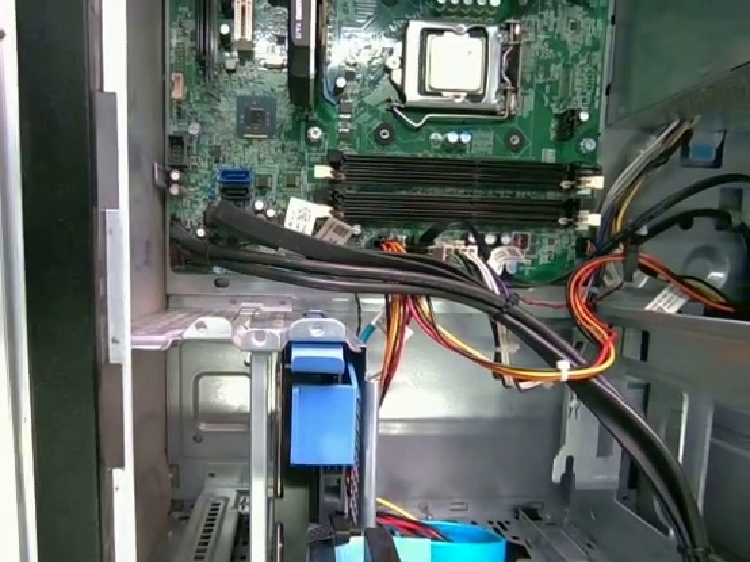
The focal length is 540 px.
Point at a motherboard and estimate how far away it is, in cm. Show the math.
Pixel: (429, 122)
Endpoints: (168, 140), (597, 140)
Apparent size = 597 − 168 = 429 px
Real size ≈ 24.5 cm
Distance from the camera = focal length × real size / apparent size = 540 × 24.5 / 429 = 30.8 cm
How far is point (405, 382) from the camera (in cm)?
33.6
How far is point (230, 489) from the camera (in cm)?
32.8
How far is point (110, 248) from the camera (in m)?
0.153
